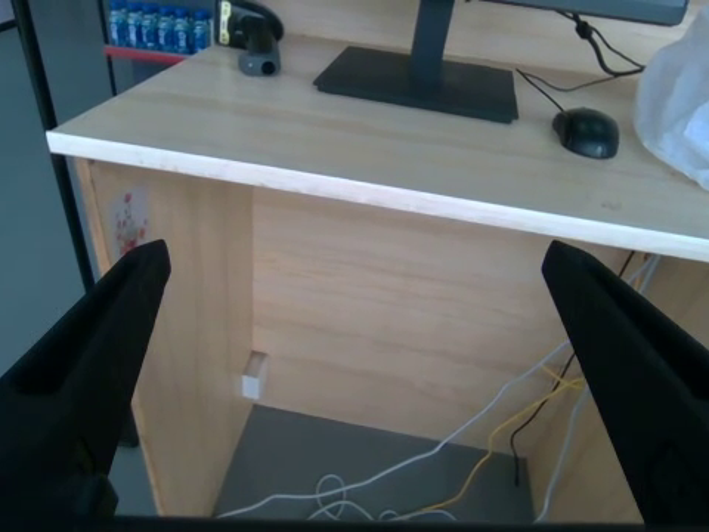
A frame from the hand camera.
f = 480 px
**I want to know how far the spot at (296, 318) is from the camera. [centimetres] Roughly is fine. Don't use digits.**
one hundred four centimetres

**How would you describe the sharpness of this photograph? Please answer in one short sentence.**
The photograph is somewhat soft, with little fine detail visible.

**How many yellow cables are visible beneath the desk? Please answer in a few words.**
One yellow cable.

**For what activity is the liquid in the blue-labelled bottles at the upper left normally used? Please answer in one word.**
Drinking

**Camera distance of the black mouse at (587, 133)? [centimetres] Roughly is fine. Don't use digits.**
forty-six centimetres

